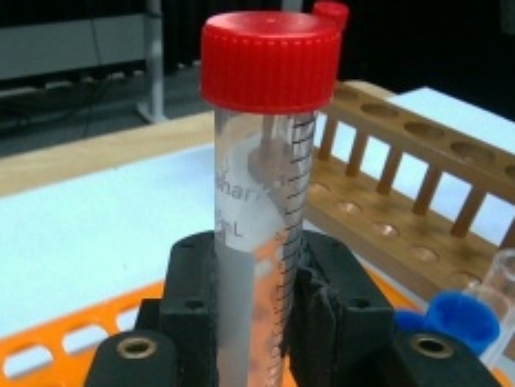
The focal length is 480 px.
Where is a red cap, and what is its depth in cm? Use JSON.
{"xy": [270, 51], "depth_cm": 5.7}
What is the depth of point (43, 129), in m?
1.762
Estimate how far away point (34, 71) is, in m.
1.572
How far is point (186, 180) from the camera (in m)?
0.374
